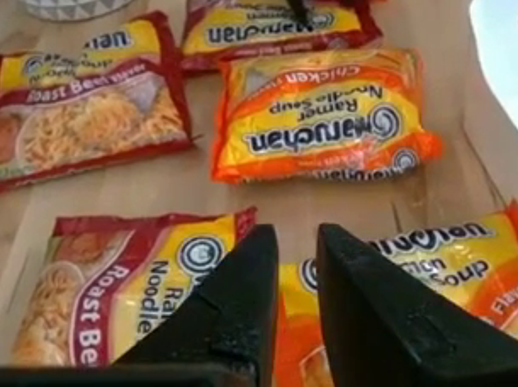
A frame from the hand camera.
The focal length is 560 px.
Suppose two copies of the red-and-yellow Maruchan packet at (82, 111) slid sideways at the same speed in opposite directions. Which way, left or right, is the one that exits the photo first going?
left

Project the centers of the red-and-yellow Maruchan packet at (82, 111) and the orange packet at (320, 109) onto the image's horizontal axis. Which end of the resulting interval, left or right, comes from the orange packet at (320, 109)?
right

